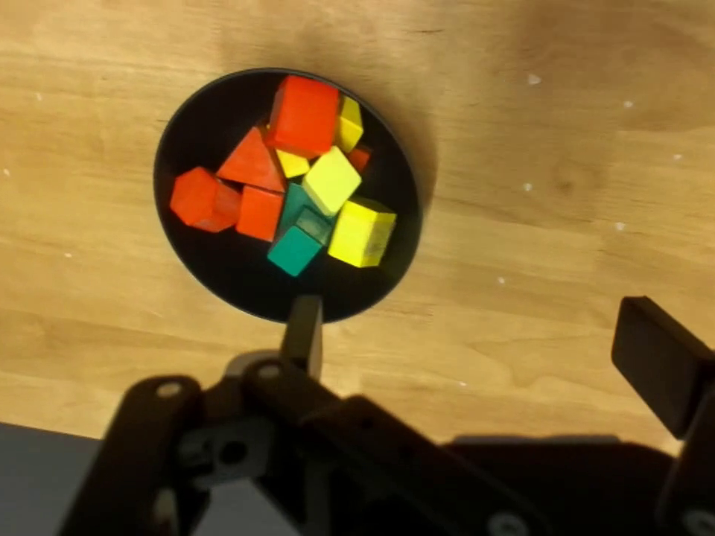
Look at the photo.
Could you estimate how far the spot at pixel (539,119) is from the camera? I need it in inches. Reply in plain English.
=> The depth of the spot at pixel (539,119) is 14.2 inches.
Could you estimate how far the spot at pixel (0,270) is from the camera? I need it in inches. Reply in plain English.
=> The depth of the spot at pixel (0,270) is 19.2 inches.
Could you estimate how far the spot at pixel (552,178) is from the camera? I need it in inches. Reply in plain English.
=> The depth of the spot at pixel (552,178) is 14.9 inches.
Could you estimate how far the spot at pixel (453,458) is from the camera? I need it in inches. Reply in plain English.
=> The depth of the spot at pixel (453,458) is 3.1 inches.
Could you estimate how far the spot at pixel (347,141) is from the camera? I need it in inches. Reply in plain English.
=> The depth of the spot at pixel (347,141) is 13.9 inches.
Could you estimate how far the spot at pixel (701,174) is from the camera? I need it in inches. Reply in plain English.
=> The depth of the spot at pixel (701,174) is 14.2 inches.
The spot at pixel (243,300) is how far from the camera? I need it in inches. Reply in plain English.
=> The depth of the spot at pixel (243,300) is 15.3 inches.
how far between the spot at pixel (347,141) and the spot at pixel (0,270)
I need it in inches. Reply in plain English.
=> Measured point to point, the spot at pixel (347,141) and the spot at pixel (0,270) are 13.5 inches apart.
